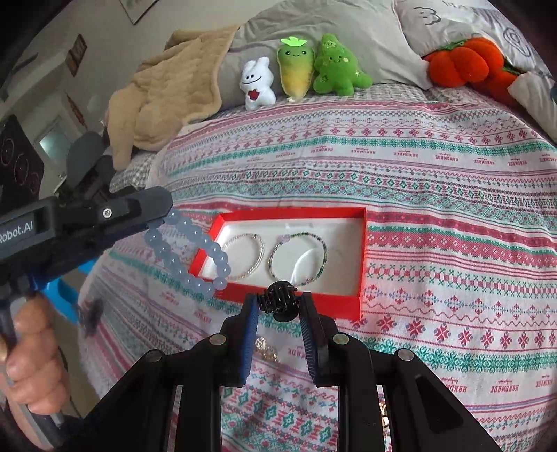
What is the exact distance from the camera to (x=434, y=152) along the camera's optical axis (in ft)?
0.79

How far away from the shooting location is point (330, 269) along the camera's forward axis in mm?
182

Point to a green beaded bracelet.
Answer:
[323,253]

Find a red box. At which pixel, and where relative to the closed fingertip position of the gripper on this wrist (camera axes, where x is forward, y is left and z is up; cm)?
(362, 253), offset (2.9, -6.3, 2.9)

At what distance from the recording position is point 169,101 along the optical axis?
0.70 m

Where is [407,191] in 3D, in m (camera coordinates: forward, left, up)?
(0.236, -0.165, 0.068)

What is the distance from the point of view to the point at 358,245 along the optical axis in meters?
0.18

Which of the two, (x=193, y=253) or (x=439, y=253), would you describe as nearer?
(x=439, y=253)

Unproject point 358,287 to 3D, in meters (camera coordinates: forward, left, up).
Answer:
(0.144, -0.056, -0.031)

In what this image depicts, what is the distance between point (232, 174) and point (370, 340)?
342 millimetres

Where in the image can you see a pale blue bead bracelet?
[189,253]

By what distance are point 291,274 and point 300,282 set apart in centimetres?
1.2

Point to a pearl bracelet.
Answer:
(261, 253)

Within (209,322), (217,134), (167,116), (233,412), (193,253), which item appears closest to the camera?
(233,412)

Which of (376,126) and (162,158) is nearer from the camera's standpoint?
(376,126)

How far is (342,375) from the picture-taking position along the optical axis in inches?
2.40

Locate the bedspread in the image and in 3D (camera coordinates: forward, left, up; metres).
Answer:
(435,174), at (0.234, -0.221, 0.100)

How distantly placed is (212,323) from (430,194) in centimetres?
30.7

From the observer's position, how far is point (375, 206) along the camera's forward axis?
9.24 inches

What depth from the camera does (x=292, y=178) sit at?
300 mm

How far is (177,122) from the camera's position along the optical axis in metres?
0.72

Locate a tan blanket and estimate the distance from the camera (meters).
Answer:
[167,87], 0.677 meters

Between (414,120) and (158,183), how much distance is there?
0.65 meters
